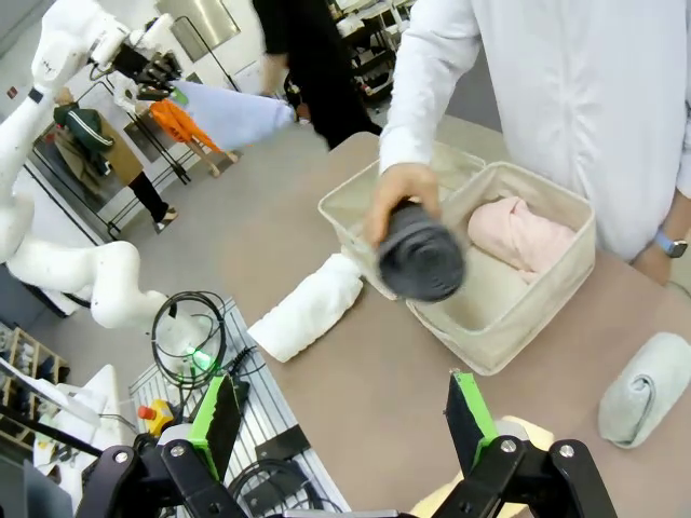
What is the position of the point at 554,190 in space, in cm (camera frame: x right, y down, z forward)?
(33.2, -12.2, 55.6)

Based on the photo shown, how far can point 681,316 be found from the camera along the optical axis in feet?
1.460

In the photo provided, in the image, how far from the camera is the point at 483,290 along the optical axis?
64.5 cm

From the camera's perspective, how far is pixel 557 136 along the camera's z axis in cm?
52.1

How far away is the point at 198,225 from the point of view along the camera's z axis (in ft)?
10.561

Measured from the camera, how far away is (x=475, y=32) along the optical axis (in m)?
0.539

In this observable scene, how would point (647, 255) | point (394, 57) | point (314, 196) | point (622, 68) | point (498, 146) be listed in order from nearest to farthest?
point (622, 68)
point (647, 255)
point (314, 196)
point (498, 146)
point (394, 57)

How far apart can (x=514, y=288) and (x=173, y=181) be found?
171.33 inches

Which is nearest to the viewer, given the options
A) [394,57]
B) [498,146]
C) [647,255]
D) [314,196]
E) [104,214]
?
[647,255]

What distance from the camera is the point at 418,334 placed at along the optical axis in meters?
0.655

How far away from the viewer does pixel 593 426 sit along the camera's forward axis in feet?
1.425

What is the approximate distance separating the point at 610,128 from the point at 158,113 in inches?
151.52

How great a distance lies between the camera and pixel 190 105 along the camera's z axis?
0.661 metres

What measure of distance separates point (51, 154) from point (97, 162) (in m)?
0.629

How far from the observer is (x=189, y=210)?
11.404ft

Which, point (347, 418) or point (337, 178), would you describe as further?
point (337, 178)

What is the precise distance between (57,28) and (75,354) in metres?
3.434

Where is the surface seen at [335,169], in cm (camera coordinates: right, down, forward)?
(-3.1, -27.4, 108.4)

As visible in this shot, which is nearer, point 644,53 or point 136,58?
point 644,53

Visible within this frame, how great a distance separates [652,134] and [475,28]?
32.5 cm

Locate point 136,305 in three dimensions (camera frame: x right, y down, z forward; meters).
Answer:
(-0.490, 0.092, 0.825)

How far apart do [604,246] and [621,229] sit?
6.6 centimetres
